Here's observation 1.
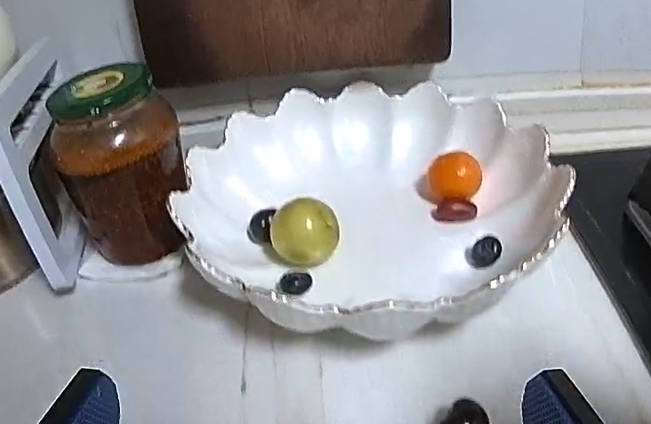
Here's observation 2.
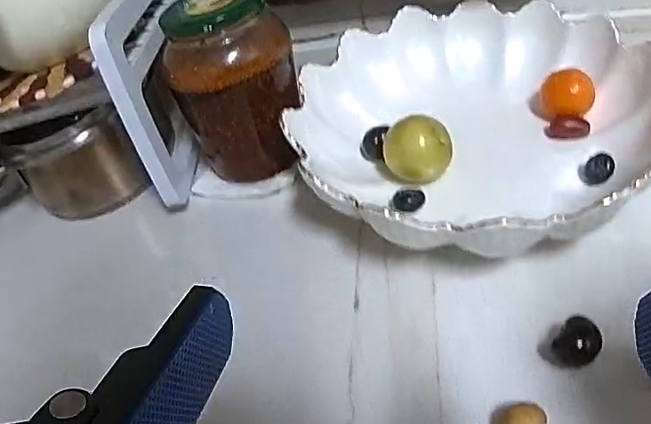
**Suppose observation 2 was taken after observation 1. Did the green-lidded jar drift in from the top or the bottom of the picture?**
the bottom

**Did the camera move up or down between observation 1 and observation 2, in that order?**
down

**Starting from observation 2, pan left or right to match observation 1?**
right

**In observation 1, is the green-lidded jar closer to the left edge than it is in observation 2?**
yes

